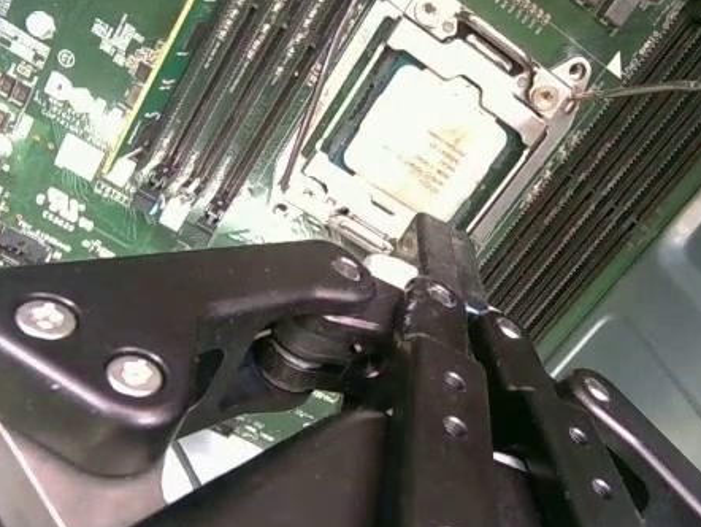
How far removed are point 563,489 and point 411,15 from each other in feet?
0.515

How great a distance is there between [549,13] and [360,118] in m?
0.069

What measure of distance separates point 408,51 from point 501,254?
0.080 m

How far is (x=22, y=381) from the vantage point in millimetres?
68

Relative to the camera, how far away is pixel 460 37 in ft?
0.655

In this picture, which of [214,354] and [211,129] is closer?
[214,354]

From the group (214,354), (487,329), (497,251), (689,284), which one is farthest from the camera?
(497,251)

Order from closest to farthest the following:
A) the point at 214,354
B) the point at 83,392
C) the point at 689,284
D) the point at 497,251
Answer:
1. the point at 83,392
2. the point at 214,354
3. the point at 689,284
4. the point at 497,251

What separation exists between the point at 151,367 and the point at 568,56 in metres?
0.179

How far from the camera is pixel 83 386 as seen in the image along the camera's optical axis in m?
0.068

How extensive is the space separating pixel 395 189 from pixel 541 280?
0.220 feet

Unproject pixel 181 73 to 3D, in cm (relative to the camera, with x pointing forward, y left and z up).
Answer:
(20.3, 5.3, 6.0)

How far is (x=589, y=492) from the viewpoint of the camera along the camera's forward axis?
0.083 meters

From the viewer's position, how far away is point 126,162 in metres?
0.205

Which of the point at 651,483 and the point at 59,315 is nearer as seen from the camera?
the point at 59,315

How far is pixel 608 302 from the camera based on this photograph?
234 millimetres

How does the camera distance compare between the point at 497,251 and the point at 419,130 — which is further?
the point at 497,251

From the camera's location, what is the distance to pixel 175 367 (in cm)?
7.6

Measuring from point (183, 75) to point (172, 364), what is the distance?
0.151m

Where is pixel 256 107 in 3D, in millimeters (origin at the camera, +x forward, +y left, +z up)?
(211, 31, 51)

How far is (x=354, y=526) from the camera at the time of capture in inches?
2.80

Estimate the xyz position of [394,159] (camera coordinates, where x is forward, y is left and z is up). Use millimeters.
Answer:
(211, -15, 35)

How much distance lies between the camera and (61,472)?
0.069 metres
